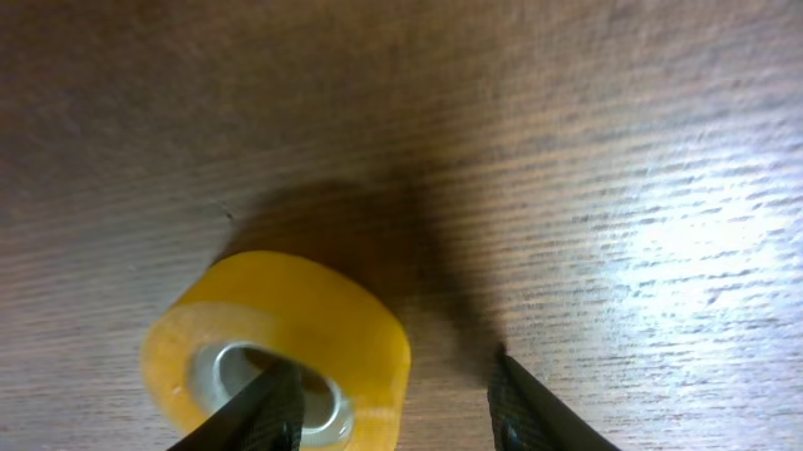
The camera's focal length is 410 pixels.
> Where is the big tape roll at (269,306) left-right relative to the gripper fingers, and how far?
Left: 1.0 inches
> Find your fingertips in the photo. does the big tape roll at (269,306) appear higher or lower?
Higher
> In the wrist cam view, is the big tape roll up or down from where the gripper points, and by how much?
Up: 1.0 inches
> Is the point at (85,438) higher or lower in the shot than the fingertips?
Lower
